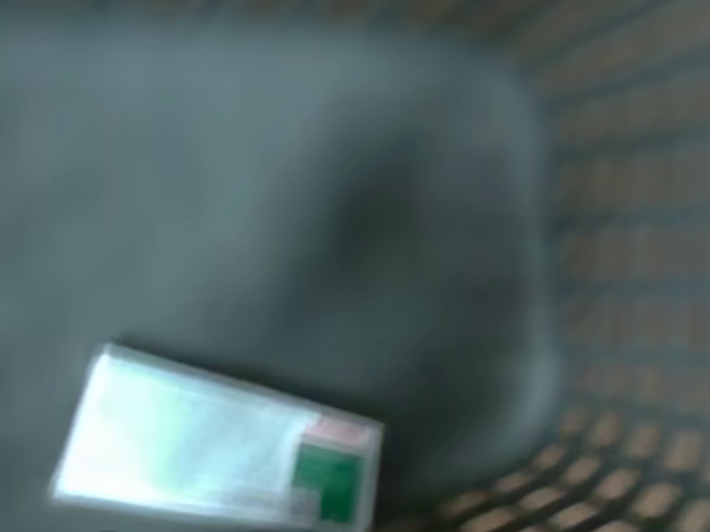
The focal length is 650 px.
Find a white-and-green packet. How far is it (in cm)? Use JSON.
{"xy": [221, 445], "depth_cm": 26.0}
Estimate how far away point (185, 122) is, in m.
0.26
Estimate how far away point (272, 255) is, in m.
0.28
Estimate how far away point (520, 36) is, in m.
0.32
